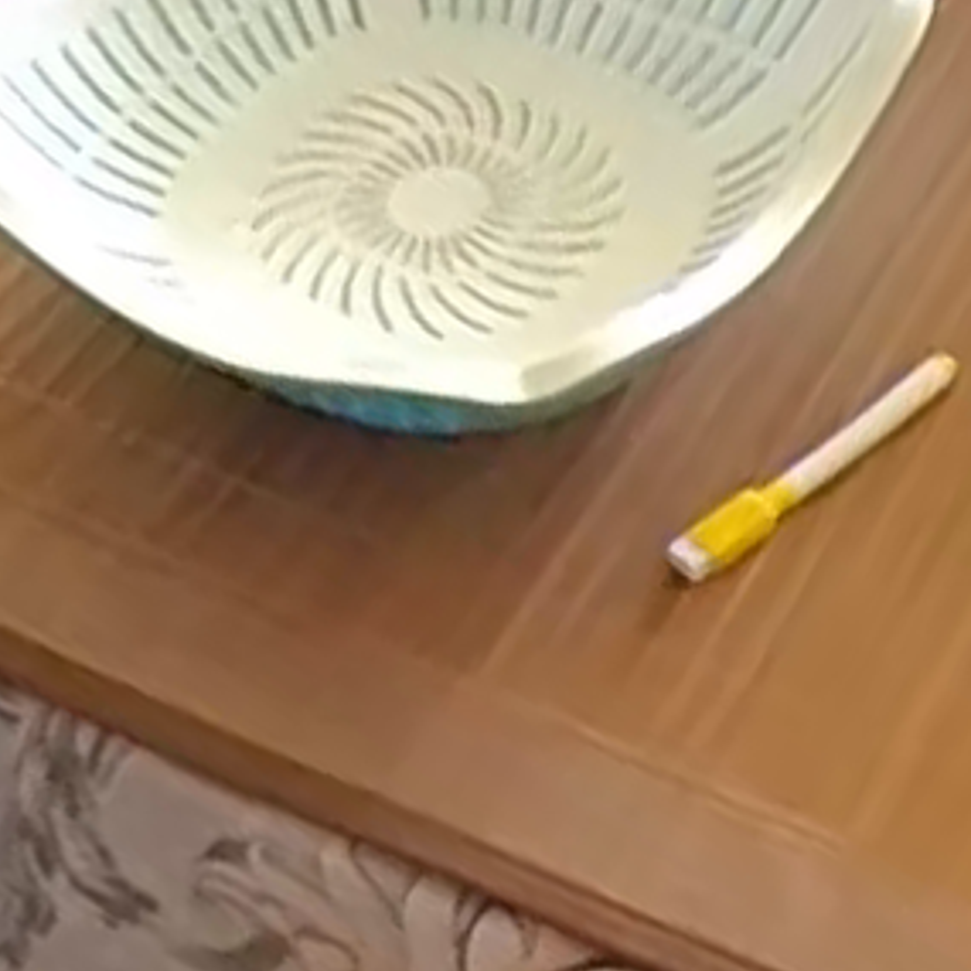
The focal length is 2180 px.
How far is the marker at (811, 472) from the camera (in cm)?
65.4
